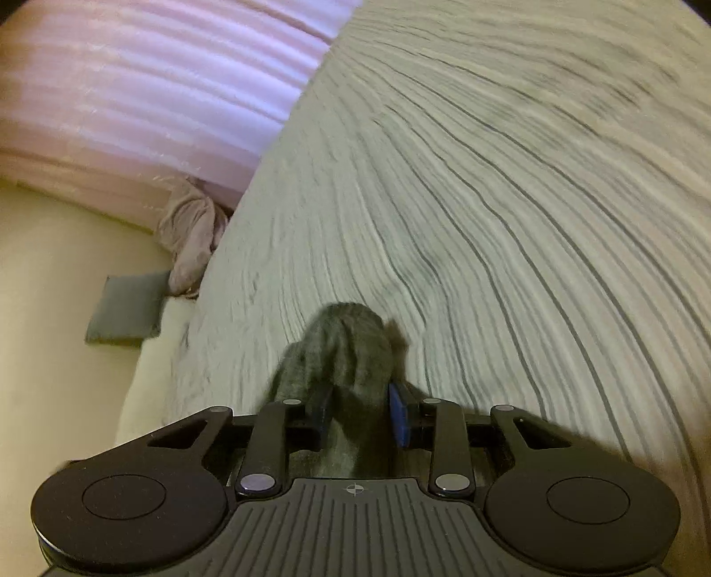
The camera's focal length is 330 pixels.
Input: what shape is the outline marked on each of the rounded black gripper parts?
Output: Oval
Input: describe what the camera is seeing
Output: A black gripper is over a bunched-up grey-green cloth on a pale striped fabric surface, with a curtain, a cushion and another crumpled cloth in the background.
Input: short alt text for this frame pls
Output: Gripper at a crumpled grey-green cloth on striped bedding-like fabric.
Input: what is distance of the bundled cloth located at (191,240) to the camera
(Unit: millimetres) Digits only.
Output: 1496
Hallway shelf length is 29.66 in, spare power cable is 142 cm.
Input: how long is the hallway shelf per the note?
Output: 29.66 in
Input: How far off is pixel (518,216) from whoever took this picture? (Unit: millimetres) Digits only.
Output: 150
